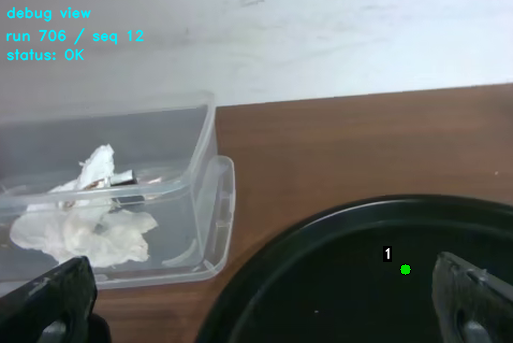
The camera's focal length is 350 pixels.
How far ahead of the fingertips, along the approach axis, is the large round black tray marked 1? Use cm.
14.6

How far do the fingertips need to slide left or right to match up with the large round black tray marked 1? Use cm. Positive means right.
+11.6

